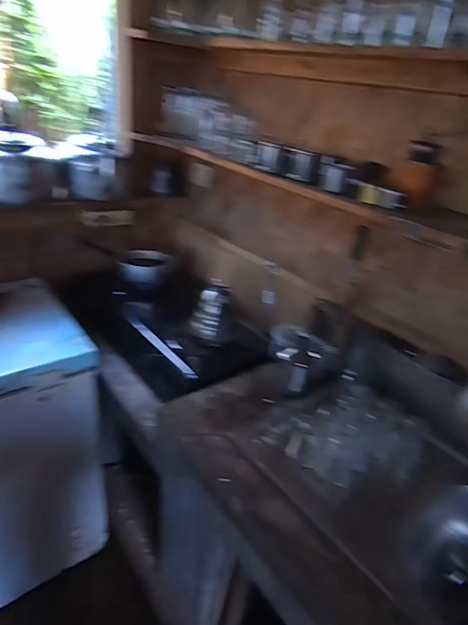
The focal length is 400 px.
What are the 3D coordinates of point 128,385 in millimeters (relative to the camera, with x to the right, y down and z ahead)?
(-291, 201, 1122)

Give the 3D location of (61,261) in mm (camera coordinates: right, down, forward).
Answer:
(-649, -195, 1520)

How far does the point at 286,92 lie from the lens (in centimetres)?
118.8

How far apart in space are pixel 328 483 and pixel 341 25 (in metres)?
1.01

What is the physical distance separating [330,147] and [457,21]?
1.424ft

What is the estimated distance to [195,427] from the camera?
0.81 m

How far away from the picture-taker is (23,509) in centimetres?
111.4

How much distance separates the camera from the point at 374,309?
1.10 m

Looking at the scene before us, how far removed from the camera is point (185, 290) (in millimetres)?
1763

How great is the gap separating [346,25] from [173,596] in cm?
147.6

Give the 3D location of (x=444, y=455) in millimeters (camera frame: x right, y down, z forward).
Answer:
(430, 290, 811)

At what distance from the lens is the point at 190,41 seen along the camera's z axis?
1271 mm

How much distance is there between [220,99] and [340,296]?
0.76m

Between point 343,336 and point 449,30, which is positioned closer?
point 449,30

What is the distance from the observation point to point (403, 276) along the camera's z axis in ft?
3.37

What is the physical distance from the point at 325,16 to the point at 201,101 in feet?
1.63

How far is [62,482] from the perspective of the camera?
1.15 metres

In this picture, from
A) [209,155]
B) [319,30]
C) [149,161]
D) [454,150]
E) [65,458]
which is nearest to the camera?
[454,150]

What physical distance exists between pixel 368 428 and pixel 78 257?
121.8cm

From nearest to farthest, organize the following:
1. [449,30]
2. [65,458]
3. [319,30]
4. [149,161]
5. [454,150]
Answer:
[449,30]
[454,150]
[319,30]
[65,458]
[149,161]

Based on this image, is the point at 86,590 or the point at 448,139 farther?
the point at 86,590

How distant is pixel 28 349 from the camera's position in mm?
1053

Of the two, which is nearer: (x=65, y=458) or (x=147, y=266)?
(x=65, y=458)
